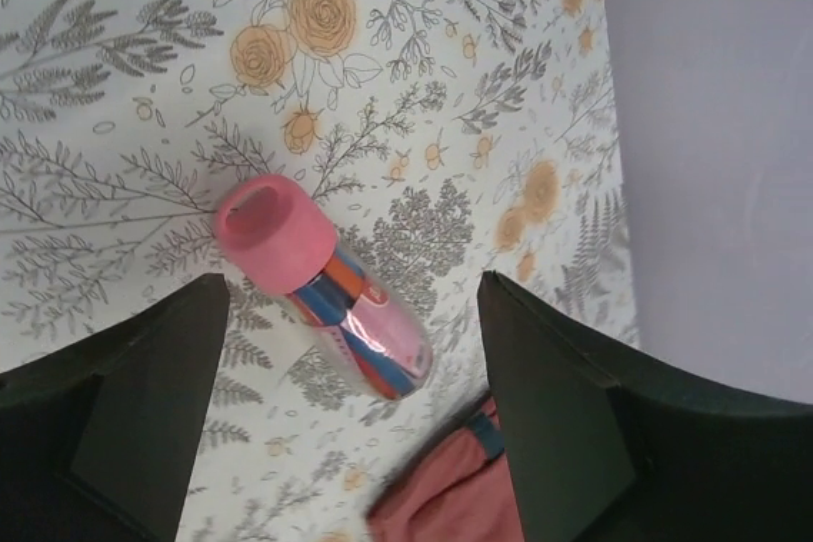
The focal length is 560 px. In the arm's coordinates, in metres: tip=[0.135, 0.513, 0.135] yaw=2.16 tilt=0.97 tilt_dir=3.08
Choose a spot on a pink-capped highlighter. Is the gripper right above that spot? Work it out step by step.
Pink-capped highlighter: pixel (277, 236)
Spot straight below the gripper: (174, 226)
Offset right in the picture ≈ 0.025 m
Offset up in the picture ≈ -0.001 m
Picture right, in the arm's axes = (cos(yaw), sin(yaw)) = (cos(2.16), sin(2.16)) = (-0.556, 0.831)
Picture up, in the arm's axes = (-sin(yaw), cos(yaw)) = (-0.831, -0.556)
Move = offset right × picture right + offset up × picture up = 0.025 × (-0.556, 0.831) + (-0.001) × (-0.831, -0.556) = (-0.013, 0.021) m
New position = tip + move = (0.135, 0.513) + (-0.013, 0.021) = (0.122, 0.534) m
Distance to move = √((-0.013)² + 0.021²) = 0.025 m
Lined up (within 0.02 m)? 0.025 ≥ 0.02, so no
